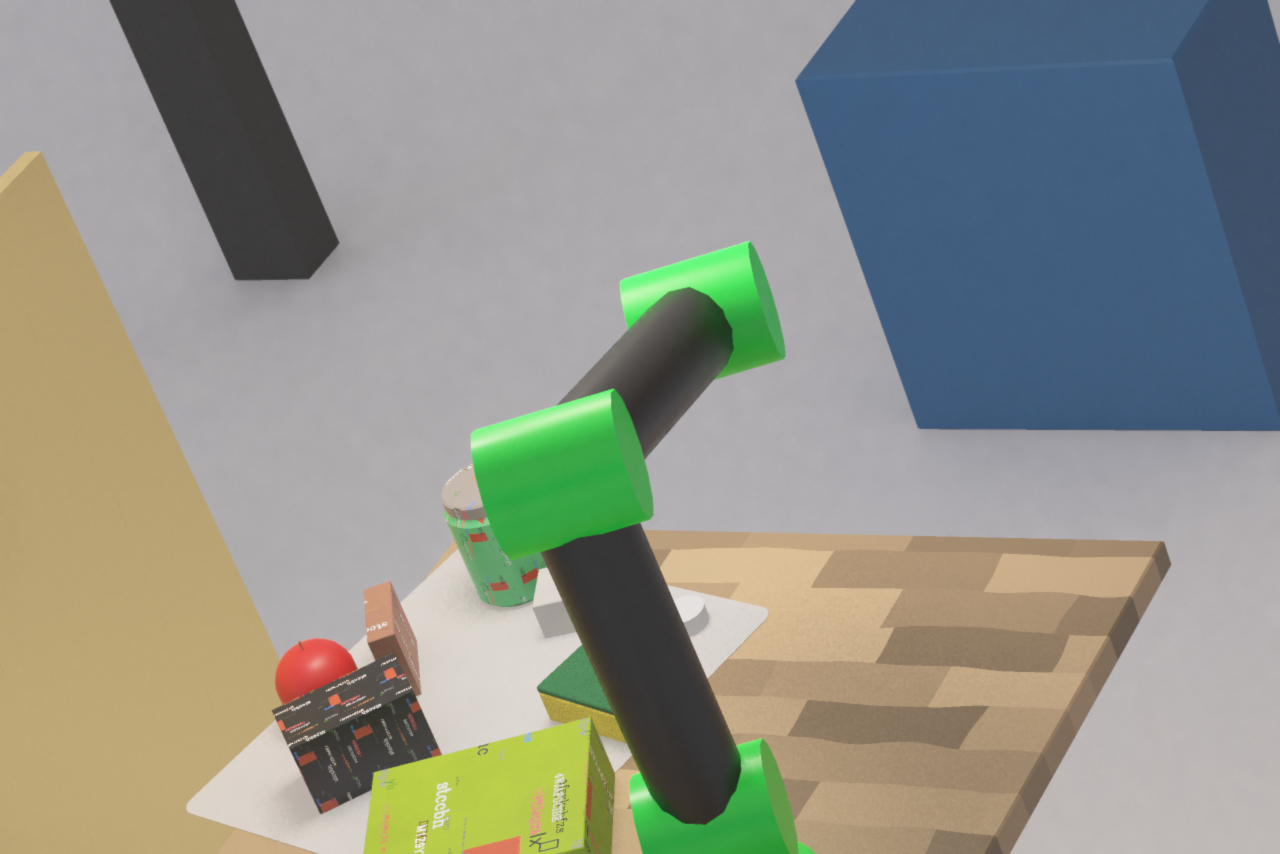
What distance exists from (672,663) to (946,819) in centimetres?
34.1

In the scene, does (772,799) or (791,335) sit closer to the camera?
(772,799)

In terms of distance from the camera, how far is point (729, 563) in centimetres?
368.2

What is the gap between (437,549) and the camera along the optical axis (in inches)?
207.75

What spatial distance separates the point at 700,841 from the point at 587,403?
0.399 metres

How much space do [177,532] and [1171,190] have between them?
1.335 metres

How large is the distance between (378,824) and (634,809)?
33.3 cm

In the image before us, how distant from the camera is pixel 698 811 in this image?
10.275ft

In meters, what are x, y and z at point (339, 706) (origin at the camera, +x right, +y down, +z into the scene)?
(-0.263, 0.245, 3.555)

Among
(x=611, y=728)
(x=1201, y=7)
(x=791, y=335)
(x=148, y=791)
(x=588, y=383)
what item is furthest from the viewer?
(x=791, y=335)

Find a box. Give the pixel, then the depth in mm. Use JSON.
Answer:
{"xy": [355, 731], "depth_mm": 3538}

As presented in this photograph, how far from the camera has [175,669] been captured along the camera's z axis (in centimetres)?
401.8

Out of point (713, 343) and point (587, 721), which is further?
point (587, 721)

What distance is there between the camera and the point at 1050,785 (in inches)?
175.38

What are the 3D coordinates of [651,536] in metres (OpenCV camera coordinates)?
(0.011, 0.101, 3.762)

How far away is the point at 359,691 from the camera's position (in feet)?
11.693

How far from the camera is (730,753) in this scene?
3.131m

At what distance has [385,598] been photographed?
12.091 feet
